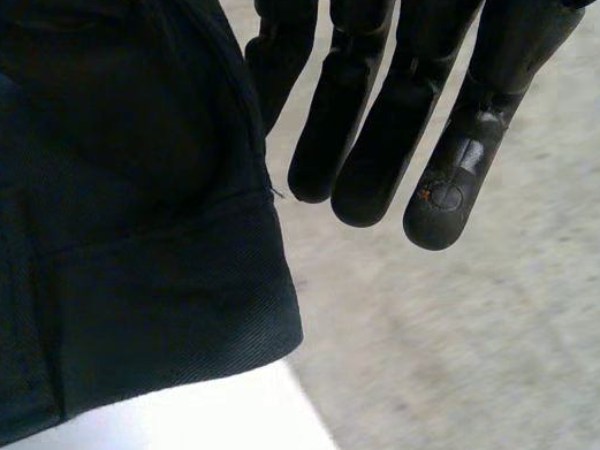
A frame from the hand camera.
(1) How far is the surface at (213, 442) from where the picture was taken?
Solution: ~0.394 metres
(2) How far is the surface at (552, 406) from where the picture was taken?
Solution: ~0.502 metres
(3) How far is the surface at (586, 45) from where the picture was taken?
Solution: ~0.501 metres
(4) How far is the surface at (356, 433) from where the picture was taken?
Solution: ~0.573 metres
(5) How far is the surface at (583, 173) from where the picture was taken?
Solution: ~0.499 metres
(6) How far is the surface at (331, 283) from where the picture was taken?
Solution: ~0.589 metres
